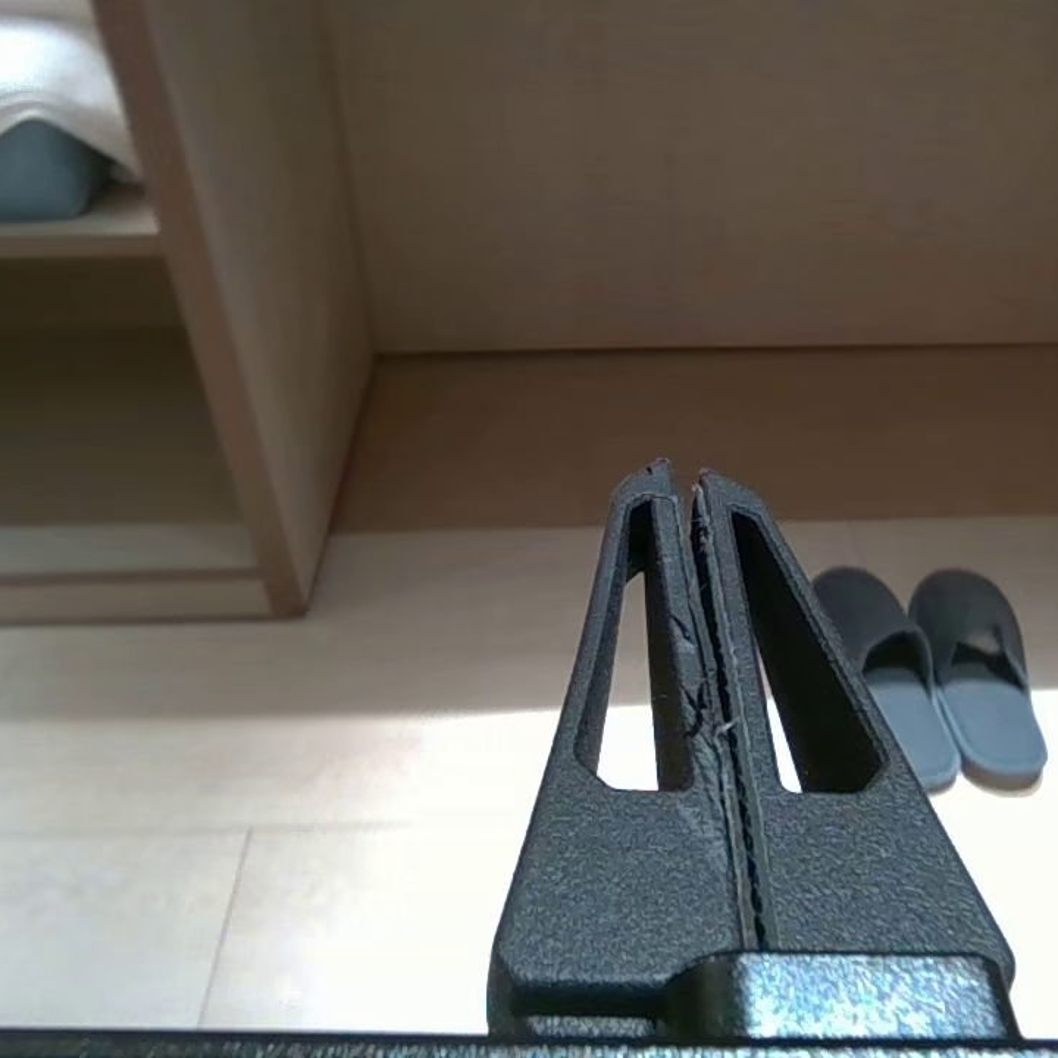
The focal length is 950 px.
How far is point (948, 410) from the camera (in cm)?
130.1
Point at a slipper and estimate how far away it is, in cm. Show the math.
Location: (885, 648)
Endpoints: (841, 567), (957, 773)
Span in pixels = √((957 − 841)² + (773 − 567)²) = 236 px
Real span ≈ 24.5 cm
Distance = focal length × real span ÷ span in pixels = 950 × 24.5 ÷ 236 = 98.6 cm
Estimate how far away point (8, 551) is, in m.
0.973
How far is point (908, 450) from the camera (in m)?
1.236
